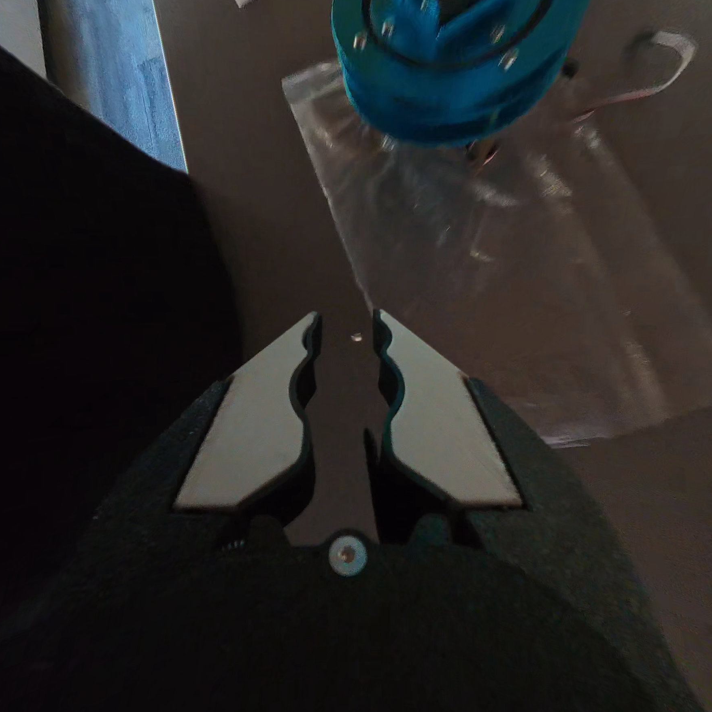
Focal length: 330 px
**Question:** Check which of point (202,239) and point (38,209) is farther from the camera.
**Answer:** Point (202,239) is further.

**Question:** What's the z-distance of point (90,388) from the camera in meters?
**Answer:** It's about 0.134 m away.

**Question:** If I'm looking through this camera, how far away is point (98,446) in meters?
**Answer:** Point (98,446) sits about 0.140 m away.

**Question:** What distance is point (117,51) from the camera at in meters?
**Answer:** About 1.724 m from the camera.

